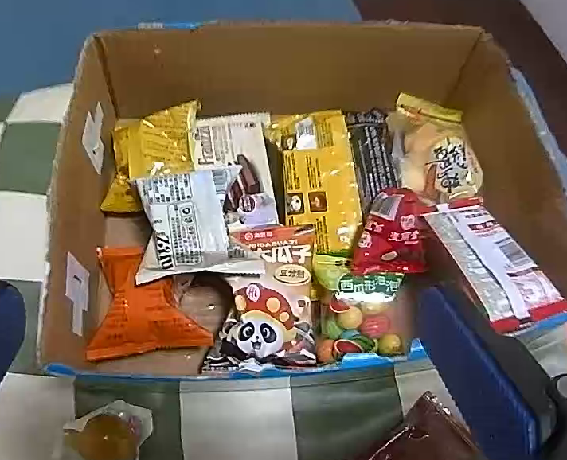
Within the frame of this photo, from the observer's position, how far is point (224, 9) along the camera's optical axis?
1083mm

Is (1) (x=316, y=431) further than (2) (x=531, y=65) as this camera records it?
No

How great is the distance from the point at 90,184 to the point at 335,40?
0.704 ft

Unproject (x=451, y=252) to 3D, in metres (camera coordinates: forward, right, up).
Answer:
(0.310, 0.111, -0.018)

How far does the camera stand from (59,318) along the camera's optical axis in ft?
0.84

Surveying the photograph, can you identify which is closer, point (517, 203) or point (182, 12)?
point (517, 203)

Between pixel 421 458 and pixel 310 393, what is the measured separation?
0.311 feet

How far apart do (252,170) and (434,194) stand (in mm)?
145

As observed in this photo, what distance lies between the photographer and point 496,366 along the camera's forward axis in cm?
8.4

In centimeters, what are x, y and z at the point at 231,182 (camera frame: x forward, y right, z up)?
(33.1, -3.6, 3.2)

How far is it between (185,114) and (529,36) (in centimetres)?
224.6

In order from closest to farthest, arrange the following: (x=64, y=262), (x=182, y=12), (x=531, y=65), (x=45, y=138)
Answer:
(x=64, y=262)
(x=45, y=138)
(x=182, y=12)
(x=531, y=65)

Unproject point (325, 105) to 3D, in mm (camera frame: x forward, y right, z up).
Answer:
(406, 37, 106)

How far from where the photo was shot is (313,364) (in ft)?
1.04

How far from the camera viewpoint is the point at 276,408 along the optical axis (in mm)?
329

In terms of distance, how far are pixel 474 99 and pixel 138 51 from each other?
0.28 metres

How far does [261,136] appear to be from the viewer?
0.38m

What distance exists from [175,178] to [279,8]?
95.7 cm

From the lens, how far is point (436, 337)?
109mm

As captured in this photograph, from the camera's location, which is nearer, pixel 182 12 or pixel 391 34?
pixel 391 34

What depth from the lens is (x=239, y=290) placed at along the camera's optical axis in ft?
1.04

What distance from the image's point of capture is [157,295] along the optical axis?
29.6 centimetres

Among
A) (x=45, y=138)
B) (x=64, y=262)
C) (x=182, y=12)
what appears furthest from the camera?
(x=182, y=12)
